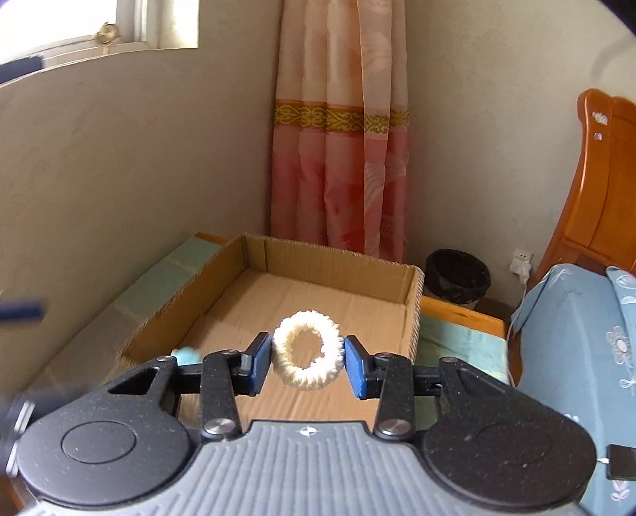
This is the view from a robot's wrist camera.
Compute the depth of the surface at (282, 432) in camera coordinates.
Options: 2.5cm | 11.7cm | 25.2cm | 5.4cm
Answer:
5.4cm
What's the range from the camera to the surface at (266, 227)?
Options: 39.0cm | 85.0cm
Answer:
85.0cm
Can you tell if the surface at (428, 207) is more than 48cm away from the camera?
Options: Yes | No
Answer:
Yes
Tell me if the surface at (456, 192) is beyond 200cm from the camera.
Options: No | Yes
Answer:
No
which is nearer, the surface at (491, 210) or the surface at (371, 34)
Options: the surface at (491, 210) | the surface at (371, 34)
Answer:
the surface at (371, 34)
